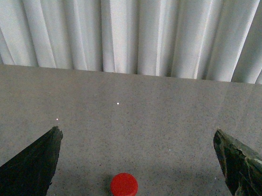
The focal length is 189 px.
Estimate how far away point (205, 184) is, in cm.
33.1
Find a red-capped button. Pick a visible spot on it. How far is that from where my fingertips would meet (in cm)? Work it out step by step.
Where the fingertips would meet: pixel (134, 134), depth ≈ 10.2 cm
Red-capped button: pixel (124, 186), depth ≈ 25.5 cm
Forward = object depth − fingertip depth = 25.5 − 10.2 = 15.3 cm
Right of the fingertips ≈ -0.1 cm
Down from the fingertips ≈ 10.3 cm
Distance = √(forward² + right² + down²) = √(15.3² + (-0.1)² + 10.3²) = 18.4 cm
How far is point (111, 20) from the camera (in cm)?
59.1
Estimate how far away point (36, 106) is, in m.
0.54
